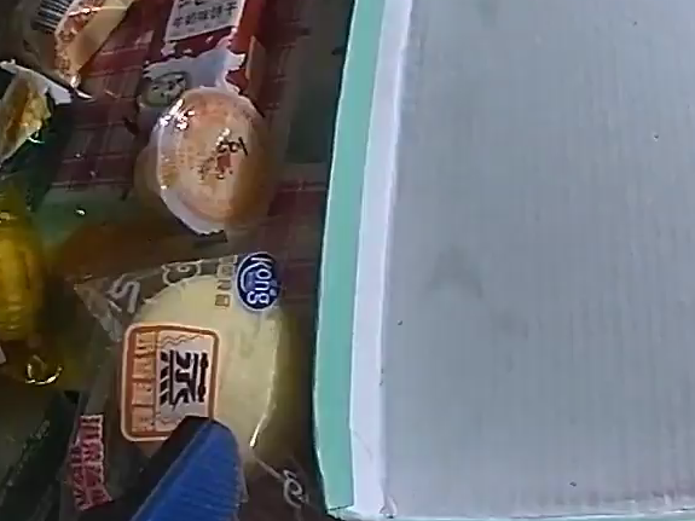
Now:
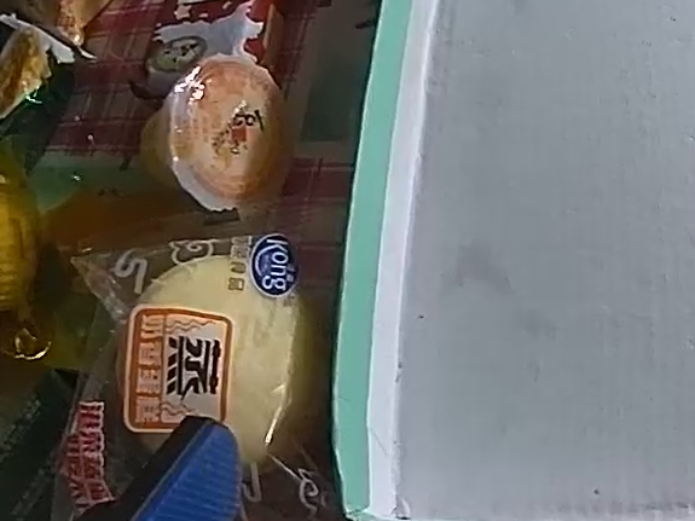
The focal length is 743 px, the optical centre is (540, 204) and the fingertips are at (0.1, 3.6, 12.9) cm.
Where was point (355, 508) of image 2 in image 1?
[338, 505]
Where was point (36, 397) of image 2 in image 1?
[46, 417]
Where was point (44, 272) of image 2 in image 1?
[51, 302]
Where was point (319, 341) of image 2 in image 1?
[303, 351]
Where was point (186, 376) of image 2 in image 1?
[176, 387]
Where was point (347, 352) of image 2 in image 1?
[327, 358]
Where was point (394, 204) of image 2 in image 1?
[370, 217]
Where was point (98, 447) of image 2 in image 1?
[99, 457]
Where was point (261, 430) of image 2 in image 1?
[248, 436]
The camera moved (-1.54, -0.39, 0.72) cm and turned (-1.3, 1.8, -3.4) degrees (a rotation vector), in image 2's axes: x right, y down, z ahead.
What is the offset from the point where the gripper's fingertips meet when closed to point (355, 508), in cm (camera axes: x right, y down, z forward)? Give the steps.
In image 1: (338, 505)
Lens distortion: too large to triangulate
Depth ≈ 15.2 cm
Right of the camera ≈ -4.1 cm
Down from the camera ≈ 6.8 cm
Offset = (right, down, depth) − fingertips = (-4.1, 6.8, 15.2) − (0.1, 3.6, 12.9) = (-4.2, 3.2, 2.3) cm
If I closed now, would that point be between the fingertips? no
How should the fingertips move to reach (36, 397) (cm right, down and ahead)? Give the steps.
In image 1: (46, 417)
Lens distortion: too large to triangulate
Depth ≈ 17.1 cm
Right of the camera ≈ -14.3 cm
Down from the camera ≈ 5.5 cm
Offset = (right, down, depth) − fingertips = (-14.3, 5.5, 17.1) − (0.1, 3.6, 12.9) = (-14.4, 1.9, 4.2) cm
If I closed now, would that point be between the fingertips? no
